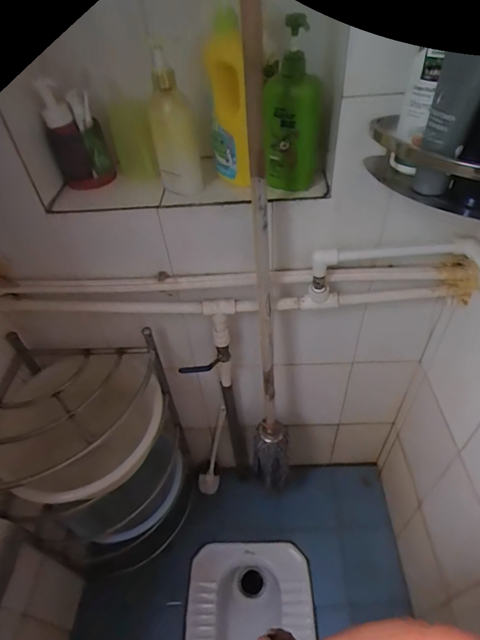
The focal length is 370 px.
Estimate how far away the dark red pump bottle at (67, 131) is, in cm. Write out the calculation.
Edge pixels: (39, 78), (81, 182)
Physical size ≈ 20.8 cm
Size in pixels = √((81 − 39)² + (182 − 78)²) = 112 px
Depth = focal length × physical size / size in pixels = 370 × 20.8 / 112 = 68.7 cm
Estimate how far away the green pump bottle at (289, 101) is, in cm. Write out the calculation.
Edge pixels: (293, 13), (293, 192)
Physical size ≈ 28.1 cm
Size in pixels = 192 − 13 = 179 px
Depth = focal length × physical size / size in pixels = 370 × 28.1 / 179 = 58.1 cm
